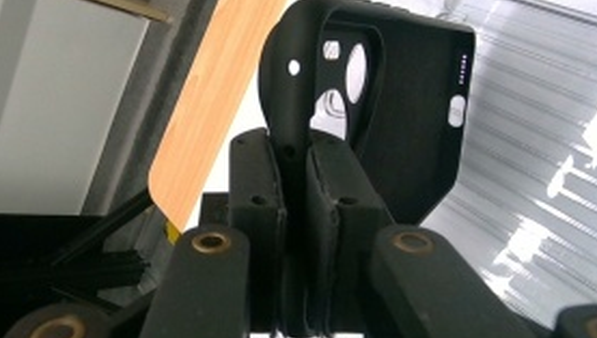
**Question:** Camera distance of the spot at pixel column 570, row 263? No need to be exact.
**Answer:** Around 23 cm

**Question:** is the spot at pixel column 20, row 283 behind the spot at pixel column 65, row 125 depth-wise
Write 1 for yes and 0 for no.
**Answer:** 0

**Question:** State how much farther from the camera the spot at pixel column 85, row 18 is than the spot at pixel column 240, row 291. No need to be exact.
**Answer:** Around 116 cm

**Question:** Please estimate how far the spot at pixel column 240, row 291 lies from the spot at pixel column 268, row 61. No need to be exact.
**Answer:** Around 6 cm

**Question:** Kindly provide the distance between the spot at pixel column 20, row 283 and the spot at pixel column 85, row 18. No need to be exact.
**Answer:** Around 73 cm

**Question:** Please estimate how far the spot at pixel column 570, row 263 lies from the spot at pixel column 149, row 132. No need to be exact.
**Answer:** Around 143 cm

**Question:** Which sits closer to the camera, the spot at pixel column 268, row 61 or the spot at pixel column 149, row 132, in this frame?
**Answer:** The spot at pixel column 268, row 61

